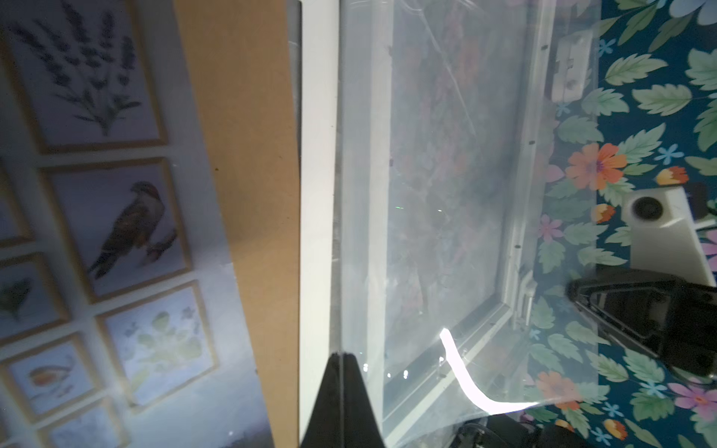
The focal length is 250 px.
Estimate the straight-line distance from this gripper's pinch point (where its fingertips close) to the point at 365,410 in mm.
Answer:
29

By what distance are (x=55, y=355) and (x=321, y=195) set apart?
13.0 centimetres

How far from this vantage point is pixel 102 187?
0.093m

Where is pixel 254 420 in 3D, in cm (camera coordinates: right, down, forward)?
(-5.5, 10.9, 15.0)

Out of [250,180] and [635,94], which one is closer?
[250,180]

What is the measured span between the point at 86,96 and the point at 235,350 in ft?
0.395

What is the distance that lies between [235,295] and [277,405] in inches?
3.12

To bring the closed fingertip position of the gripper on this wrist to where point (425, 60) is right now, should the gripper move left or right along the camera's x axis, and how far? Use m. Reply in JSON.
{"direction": "right", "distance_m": 0.067}

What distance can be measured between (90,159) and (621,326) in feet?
1.183

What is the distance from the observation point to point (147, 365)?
11.1 cm

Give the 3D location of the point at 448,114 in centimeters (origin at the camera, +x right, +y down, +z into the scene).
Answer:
(10.0, -10.3, 24.4)

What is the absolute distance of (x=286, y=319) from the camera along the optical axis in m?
0.155

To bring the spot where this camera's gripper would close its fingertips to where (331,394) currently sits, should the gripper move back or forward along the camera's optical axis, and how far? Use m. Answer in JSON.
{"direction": "back", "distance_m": 0.022}

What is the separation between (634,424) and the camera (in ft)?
1.750

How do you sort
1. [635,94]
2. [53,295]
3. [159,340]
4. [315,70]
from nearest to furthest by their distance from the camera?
[53,295], [159,340], [315,70], [635,94]

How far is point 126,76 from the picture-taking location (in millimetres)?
93

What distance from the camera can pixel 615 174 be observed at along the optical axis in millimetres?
490

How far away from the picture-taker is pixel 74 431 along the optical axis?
9.8 cm

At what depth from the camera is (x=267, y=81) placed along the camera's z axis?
12.6 centimetres

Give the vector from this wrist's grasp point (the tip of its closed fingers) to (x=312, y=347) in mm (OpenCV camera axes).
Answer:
(-23, 27, 78)

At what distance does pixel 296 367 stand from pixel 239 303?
0.063 metres

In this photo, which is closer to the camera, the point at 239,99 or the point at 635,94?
the point at 239,99

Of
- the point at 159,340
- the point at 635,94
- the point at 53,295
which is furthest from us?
the point at 635,94

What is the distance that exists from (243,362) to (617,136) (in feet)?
2.339

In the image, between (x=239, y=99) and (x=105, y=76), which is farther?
(x=239, y=99)

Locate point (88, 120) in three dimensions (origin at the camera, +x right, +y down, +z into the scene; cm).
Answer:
(-9.1, -3.5, 8.8)

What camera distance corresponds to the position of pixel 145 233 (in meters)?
0.104
